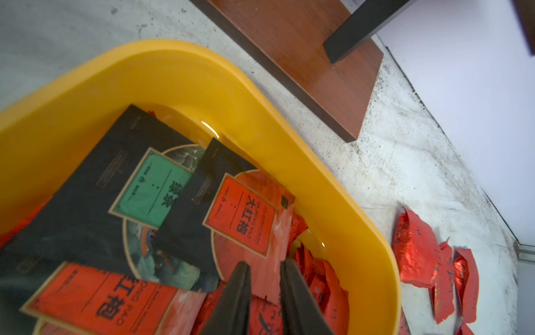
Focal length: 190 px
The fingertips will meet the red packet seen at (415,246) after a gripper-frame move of 0.188 m to the right, 0.103 m down and 0.106 m forward.
